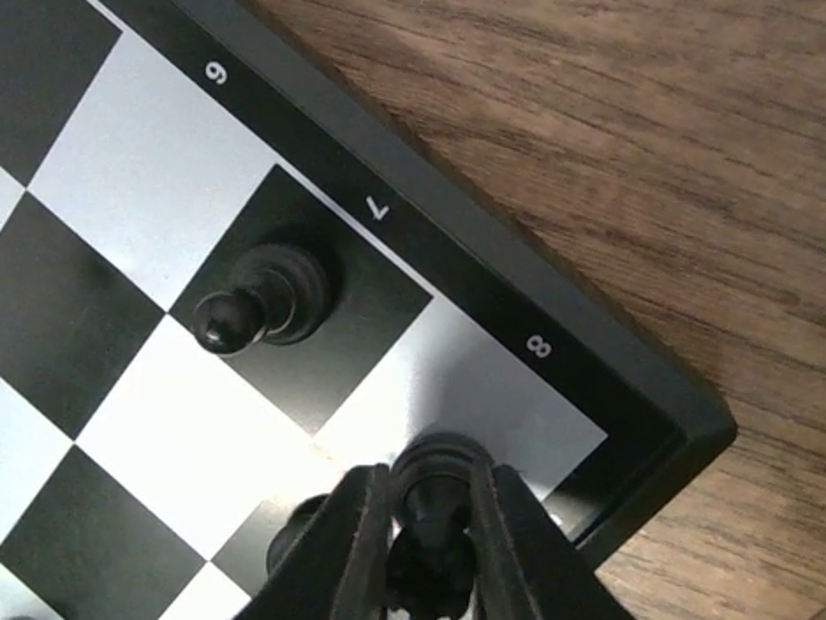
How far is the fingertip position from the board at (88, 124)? Around 0.079 m, I'd say.
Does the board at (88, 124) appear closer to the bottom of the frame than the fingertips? No.
